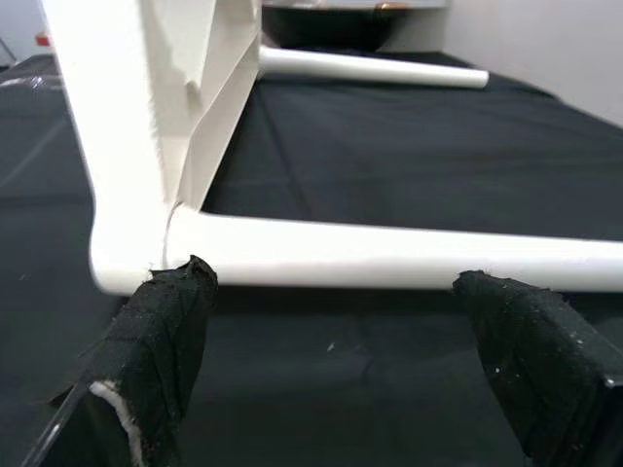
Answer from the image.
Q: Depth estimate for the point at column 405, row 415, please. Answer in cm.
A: ~15.9 centimeters
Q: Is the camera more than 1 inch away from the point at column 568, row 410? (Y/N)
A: Y
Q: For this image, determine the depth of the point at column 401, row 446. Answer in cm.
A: ~14.9 centimeters
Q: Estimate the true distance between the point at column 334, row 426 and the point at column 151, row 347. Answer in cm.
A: ~11.0 centimeters
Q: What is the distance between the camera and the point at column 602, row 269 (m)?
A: ~0.200 meters
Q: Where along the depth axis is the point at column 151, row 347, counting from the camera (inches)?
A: ~2.6 inches
